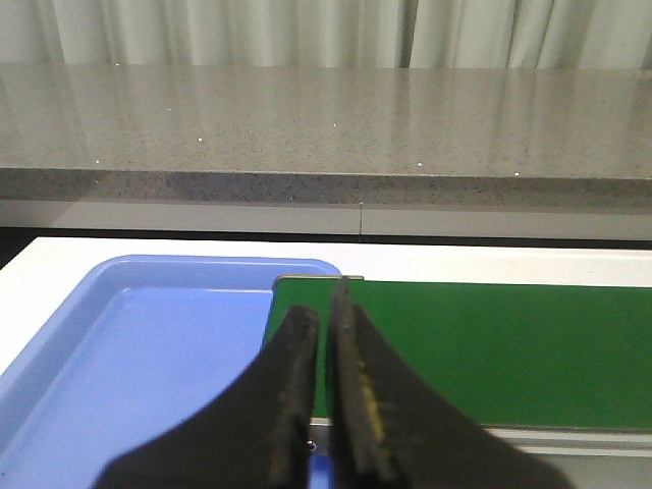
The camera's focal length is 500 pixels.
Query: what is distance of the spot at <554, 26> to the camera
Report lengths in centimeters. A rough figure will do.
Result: about 105cm
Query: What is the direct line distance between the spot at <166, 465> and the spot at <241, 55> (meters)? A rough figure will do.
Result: about 1.15m
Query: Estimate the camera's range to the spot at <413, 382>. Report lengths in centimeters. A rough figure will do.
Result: about 8cm
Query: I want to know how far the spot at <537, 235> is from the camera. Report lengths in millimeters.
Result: about 619mm
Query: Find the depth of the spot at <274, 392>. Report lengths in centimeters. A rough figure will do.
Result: about 8cm
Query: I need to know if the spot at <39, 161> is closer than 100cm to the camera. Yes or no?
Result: yes
